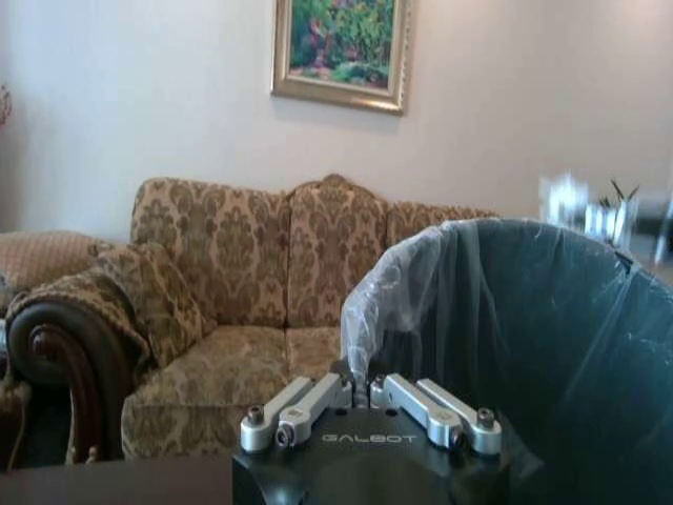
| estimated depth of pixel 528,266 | 0.30 meters |
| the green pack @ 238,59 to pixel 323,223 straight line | Not found |
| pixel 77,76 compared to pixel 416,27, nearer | Pixel 77,76 |
